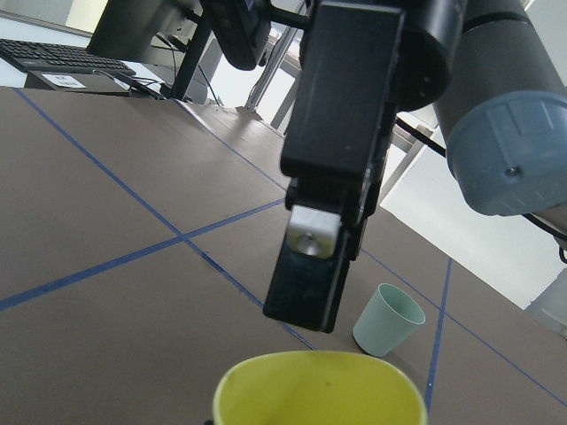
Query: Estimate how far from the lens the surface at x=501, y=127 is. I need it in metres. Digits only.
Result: 0.24
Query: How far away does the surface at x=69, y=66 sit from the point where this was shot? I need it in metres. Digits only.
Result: 1.03
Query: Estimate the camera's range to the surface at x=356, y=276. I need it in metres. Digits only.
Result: 0.75
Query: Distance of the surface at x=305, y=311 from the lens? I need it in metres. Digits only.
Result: 0.16
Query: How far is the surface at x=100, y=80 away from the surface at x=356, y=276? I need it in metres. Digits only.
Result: 0.73
